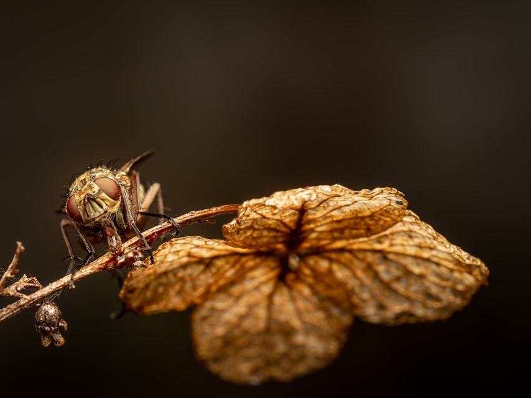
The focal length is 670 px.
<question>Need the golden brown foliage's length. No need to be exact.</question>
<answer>I'd say 2 centimeters.</answer>
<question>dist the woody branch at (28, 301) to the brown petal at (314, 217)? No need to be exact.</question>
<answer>Close to 2 centimeters.</answer>
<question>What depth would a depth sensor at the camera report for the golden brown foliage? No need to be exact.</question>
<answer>Estimated at 4 centimeters.</answer>
